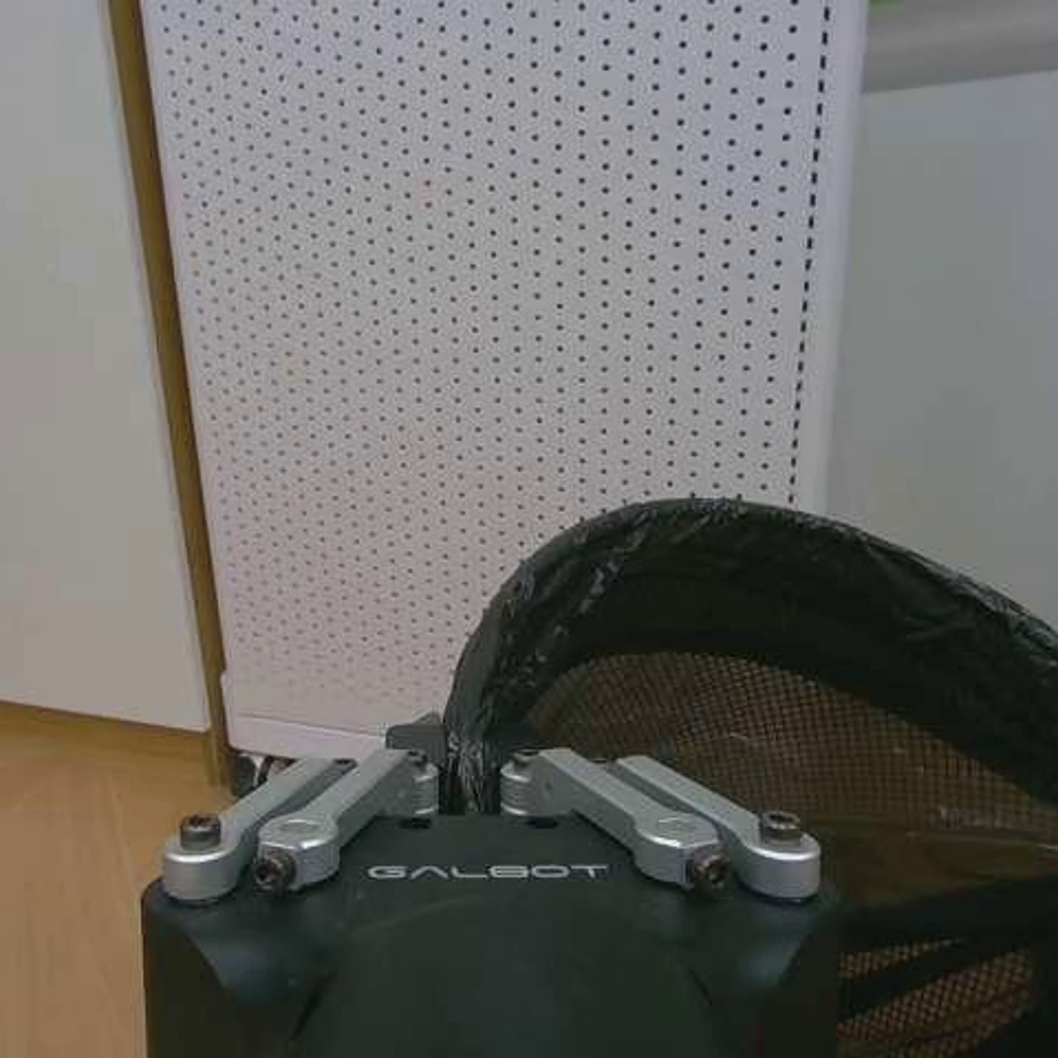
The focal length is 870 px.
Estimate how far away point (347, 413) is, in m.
0.768
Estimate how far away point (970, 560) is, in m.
1.027
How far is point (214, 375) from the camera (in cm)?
80.5
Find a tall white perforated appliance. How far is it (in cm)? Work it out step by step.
Pixel: (512, 252)
Edges: (192, 378), (832, 378)
Size in pixels = 832 - 192 = 640 px
Real size ~ 54.2 cm
Depth = focal length * real size / size in pixels = 870 * 54.2 / 640 = 73.7 cm
